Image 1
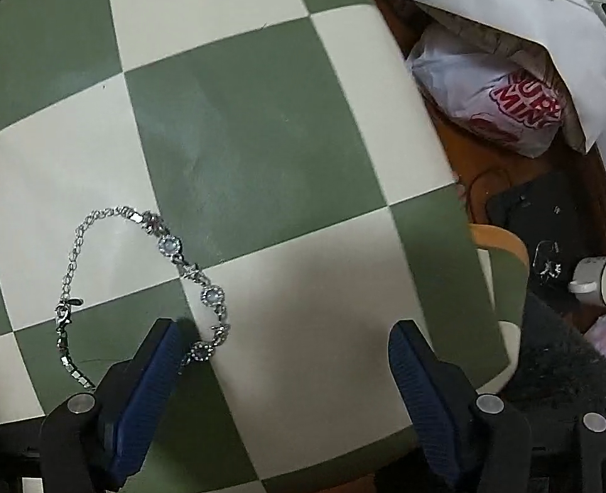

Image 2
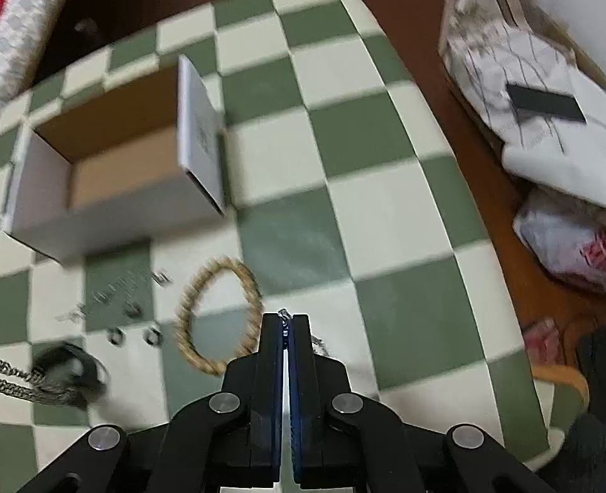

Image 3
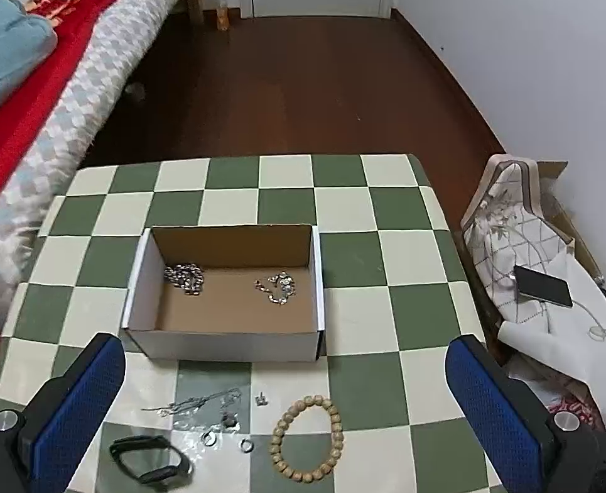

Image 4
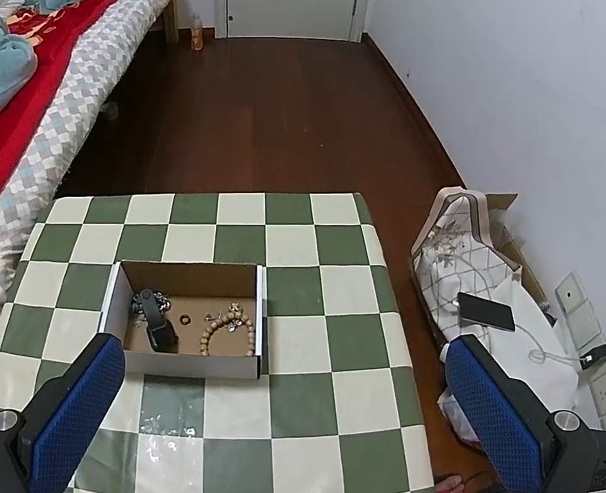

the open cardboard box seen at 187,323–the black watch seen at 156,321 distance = 5 cm
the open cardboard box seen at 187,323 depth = 45 cm
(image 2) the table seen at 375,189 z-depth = 28 cm
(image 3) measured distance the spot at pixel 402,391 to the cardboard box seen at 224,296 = 21 cm
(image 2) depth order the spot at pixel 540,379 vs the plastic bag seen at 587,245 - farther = the plastic bag seen at 587,245
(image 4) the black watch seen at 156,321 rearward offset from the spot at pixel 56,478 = 34 cm
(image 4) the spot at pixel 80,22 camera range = 102 cm
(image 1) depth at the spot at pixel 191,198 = 12 cm
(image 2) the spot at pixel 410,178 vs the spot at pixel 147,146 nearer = the spot at pixel 410,178
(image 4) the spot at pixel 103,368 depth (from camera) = 9 cm
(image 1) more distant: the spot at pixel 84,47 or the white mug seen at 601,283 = the white mug seen at 601,283
